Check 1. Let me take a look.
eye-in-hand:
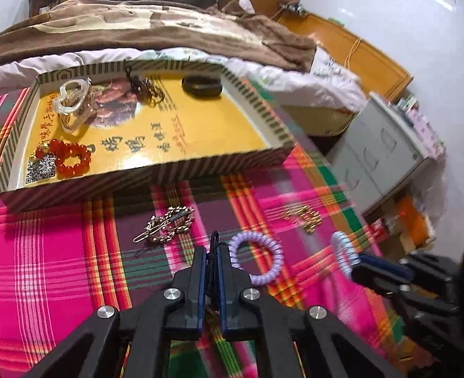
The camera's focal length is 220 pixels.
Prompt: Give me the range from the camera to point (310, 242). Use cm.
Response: 22.2 cm

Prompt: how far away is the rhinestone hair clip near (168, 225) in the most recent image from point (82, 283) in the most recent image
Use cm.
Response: 8.8 cm

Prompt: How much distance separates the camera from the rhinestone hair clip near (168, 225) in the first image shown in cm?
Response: 17.6 cm

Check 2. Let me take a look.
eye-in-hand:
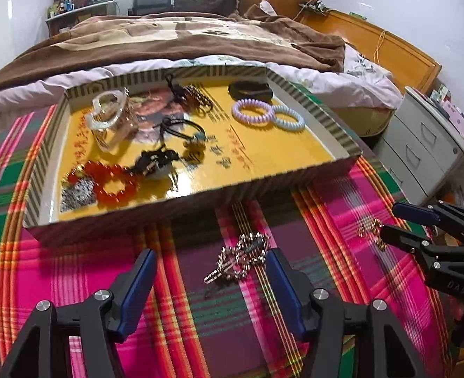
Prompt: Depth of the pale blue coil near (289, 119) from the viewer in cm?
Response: 28.3 cm

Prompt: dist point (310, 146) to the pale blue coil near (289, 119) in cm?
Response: 5.6 cm

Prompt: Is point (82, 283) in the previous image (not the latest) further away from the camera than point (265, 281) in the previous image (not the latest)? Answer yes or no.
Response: no

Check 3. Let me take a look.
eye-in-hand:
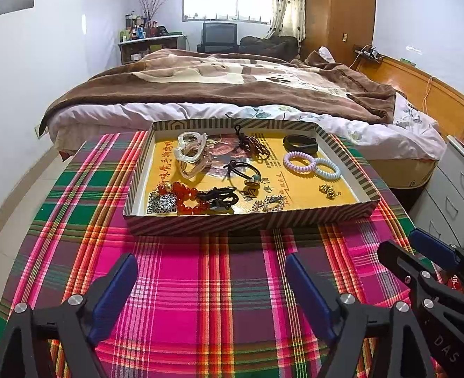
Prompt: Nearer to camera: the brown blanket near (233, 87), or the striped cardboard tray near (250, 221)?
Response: the striped cardboard tray

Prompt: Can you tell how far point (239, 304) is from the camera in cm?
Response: 17.5 cm

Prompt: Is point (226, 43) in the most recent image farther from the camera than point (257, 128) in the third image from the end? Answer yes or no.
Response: yes

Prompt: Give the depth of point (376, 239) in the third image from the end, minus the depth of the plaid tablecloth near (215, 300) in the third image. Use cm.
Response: 64.5 cm

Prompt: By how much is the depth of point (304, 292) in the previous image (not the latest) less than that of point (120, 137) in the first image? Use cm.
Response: 13.1 cm

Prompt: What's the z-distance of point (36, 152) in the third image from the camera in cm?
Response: 96.8 cm

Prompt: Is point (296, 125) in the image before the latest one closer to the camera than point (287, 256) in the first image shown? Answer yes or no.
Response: no

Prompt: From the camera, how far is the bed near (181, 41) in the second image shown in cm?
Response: 65.0 cm

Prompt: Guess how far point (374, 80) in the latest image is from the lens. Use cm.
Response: 148.4 cm

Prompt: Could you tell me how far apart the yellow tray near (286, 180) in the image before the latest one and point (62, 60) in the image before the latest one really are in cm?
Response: 77.9 cm

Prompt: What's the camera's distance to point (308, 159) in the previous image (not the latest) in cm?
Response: 23.4 cm

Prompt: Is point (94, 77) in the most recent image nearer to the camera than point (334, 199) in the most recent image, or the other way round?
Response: point (334, 199) in the most recent image

